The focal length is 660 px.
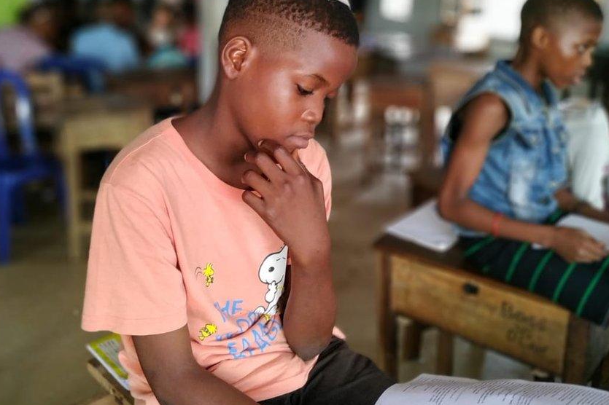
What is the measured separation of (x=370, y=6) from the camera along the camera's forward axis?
9630 mm

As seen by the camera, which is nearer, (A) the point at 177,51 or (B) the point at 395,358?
(B) the point at 395,358

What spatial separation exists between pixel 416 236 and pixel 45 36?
4430mm

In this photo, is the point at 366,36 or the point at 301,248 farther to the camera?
the point at 366,36

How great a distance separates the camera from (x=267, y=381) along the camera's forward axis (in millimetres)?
1171

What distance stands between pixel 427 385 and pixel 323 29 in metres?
0.66

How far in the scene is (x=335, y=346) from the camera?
1.34m

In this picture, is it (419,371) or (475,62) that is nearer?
(419,371)

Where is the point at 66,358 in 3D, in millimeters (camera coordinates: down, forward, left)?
(538, 2283, 822)

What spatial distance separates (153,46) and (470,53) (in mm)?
2891

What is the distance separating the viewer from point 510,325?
5.53 ft

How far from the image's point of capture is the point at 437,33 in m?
7.03

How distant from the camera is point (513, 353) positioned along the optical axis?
170 cm

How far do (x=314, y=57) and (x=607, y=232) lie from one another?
3.46 feet

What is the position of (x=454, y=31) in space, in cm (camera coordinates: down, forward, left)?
(-184, 710, -161)

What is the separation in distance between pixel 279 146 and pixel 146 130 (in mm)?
259

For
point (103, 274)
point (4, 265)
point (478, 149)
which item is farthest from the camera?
point (4, 265)

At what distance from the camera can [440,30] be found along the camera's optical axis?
7027 mm

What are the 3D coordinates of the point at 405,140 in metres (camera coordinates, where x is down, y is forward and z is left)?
(-0.57, 6.08, -0.94)

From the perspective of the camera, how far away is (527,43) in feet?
5.54

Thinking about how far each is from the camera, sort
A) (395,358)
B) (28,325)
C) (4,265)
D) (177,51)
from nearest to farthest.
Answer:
1. (395,358)
2. (28,325)
3. (4,265)
4. (177,51)

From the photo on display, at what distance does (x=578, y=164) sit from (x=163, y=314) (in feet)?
4.72

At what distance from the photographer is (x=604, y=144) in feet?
6.40
